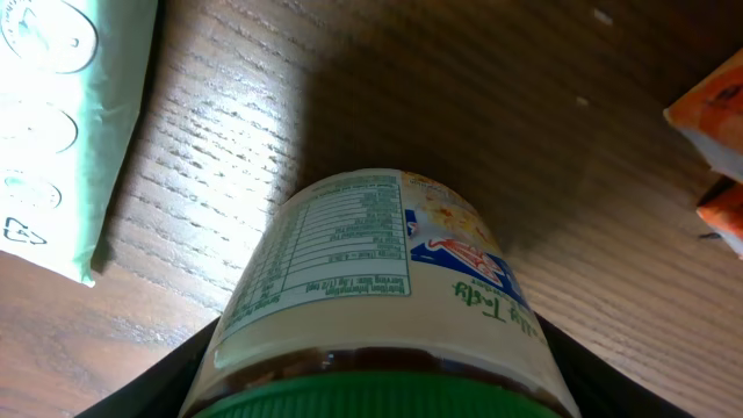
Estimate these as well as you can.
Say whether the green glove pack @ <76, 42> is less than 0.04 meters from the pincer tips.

no

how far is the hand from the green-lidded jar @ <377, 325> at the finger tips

4.3 centimeters

